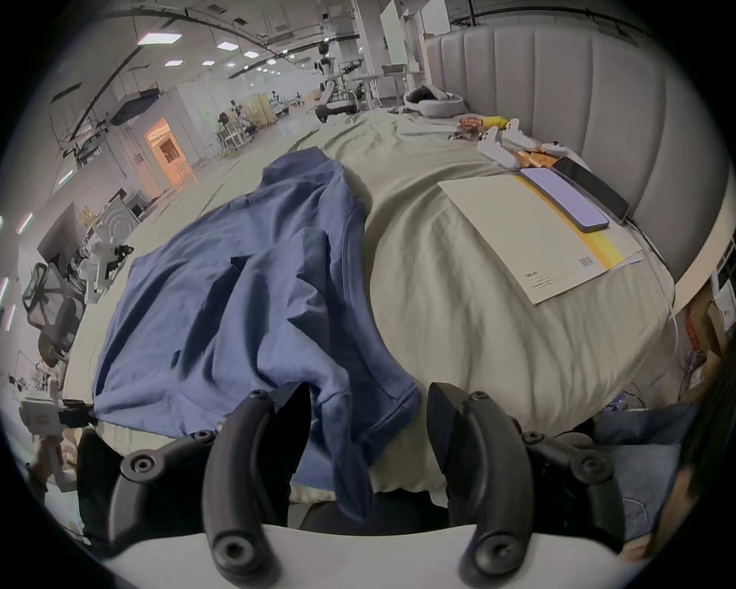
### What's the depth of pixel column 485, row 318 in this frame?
15.2 centimeters

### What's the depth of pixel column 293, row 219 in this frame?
26.5 centimeters

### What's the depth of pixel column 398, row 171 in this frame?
30.4 centimeters

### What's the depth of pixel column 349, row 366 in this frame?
15.2 centimeters

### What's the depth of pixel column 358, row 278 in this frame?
19.1 centimeters

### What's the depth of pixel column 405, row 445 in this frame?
11.7 centimeters

